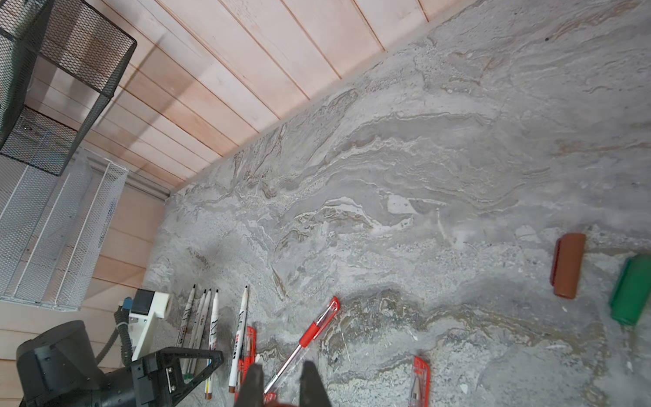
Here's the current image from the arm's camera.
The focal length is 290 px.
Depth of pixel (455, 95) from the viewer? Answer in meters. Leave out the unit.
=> 0.348
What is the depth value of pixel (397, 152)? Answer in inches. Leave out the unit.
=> 14.4
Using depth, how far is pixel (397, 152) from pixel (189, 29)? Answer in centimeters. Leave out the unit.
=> 38.0
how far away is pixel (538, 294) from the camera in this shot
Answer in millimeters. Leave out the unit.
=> 239
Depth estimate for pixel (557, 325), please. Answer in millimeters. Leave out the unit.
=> 226
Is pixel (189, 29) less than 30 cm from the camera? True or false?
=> False
